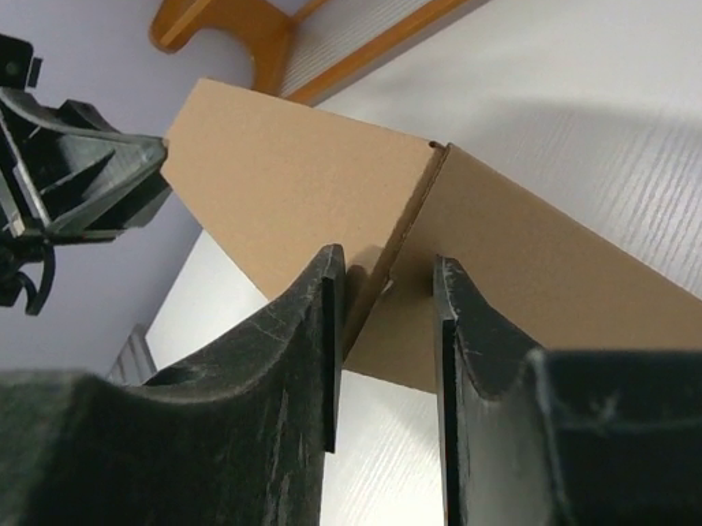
the box seen at (295, 178) left-right offset from the jaws (centimetres; positive means left):
4
approach-axis distance from the gripper tips to the box seen at (295, 178) (centimetres):
5
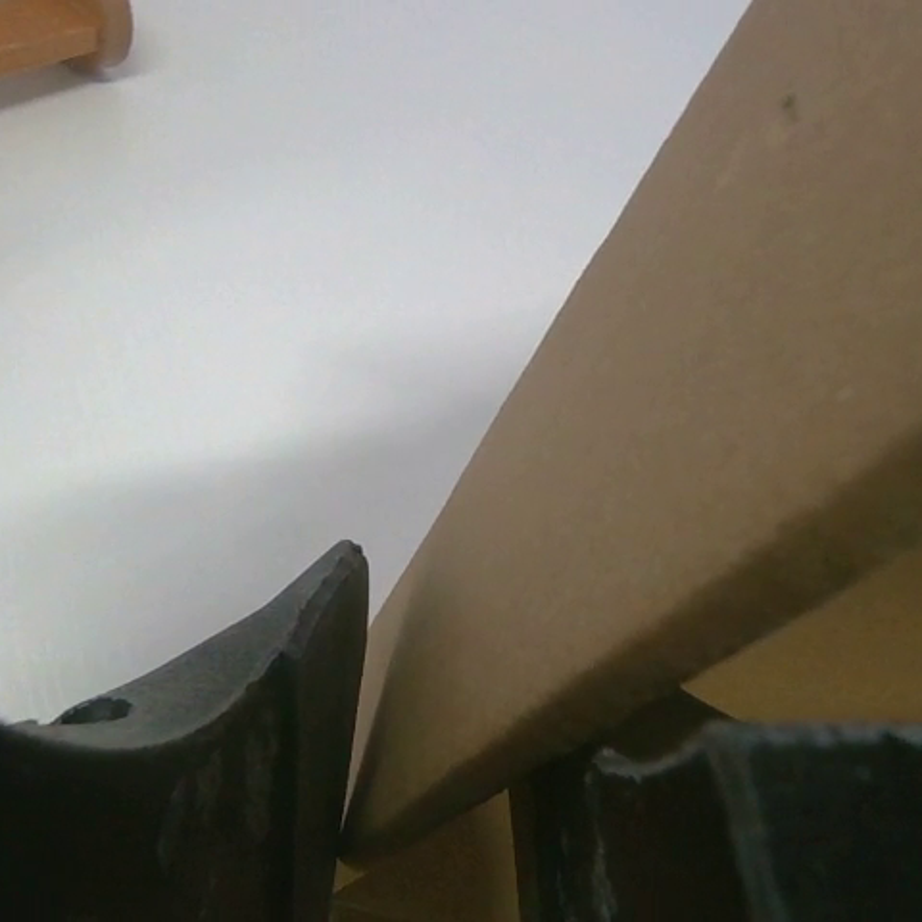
the cardboard seen at (819, 231) left-right offset from the jaws (centimetres; count left as positive):
-3
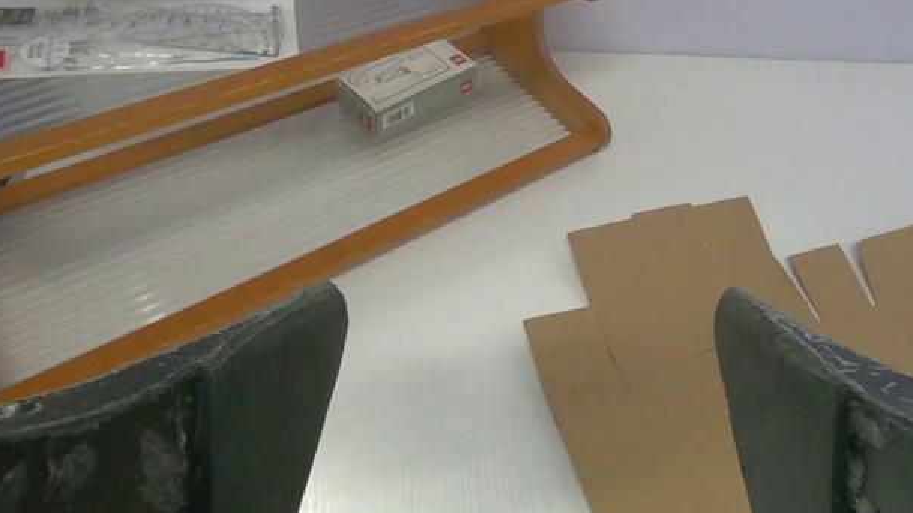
the box seen at (398, 90) left-right offset from the jaws (centimetres; use signs: + is left):
13
